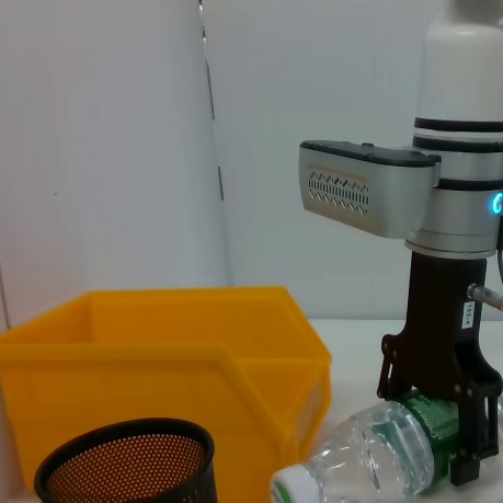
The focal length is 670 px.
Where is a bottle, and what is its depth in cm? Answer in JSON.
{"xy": [376, 459], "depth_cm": 41.4}
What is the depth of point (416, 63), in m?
0.755
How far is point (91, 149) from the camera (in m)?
0.598
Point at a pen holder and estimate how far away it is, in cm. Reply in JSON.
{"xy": [124, 464], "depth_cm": 35.6}
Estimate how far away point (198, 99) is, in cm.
80.7
